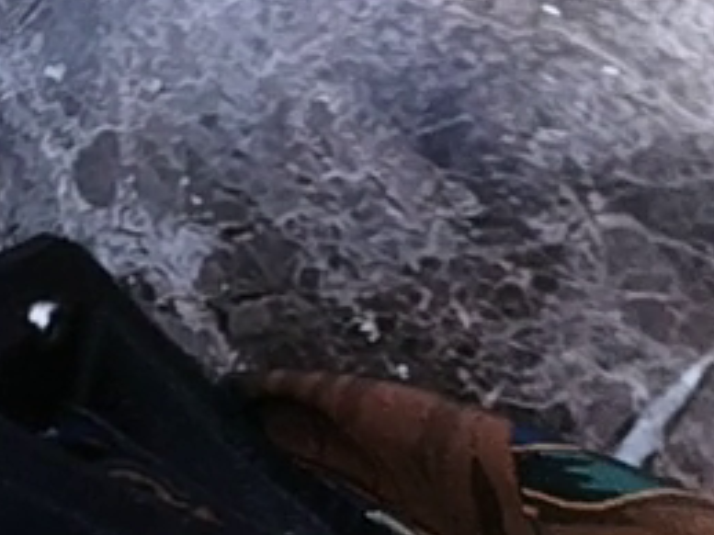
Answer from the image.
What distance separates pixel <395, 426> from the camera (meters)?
0.116

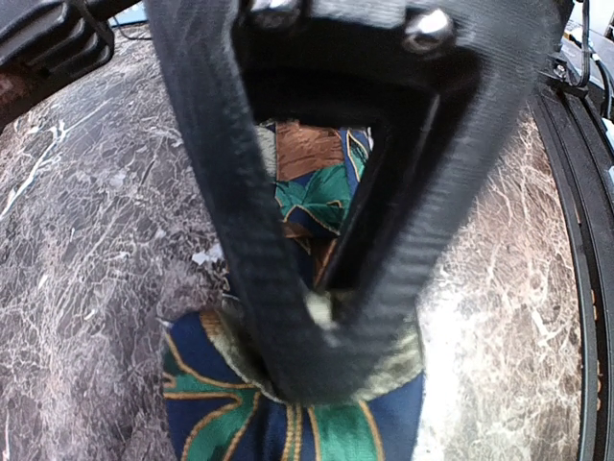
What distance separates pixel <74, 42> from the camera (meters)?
0.066

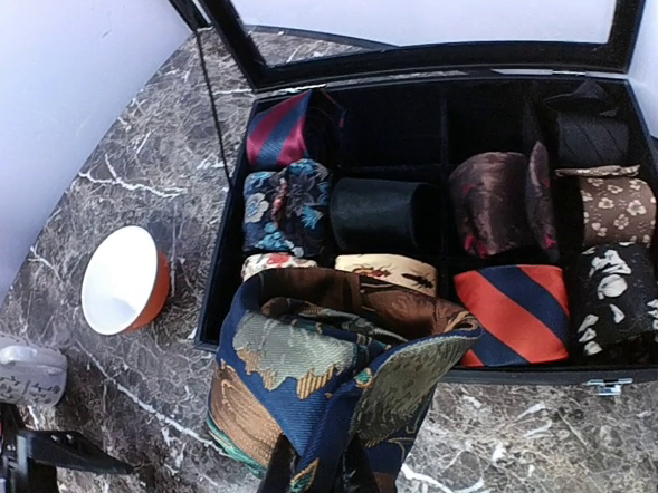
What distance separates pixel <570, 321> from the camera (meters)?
0.214

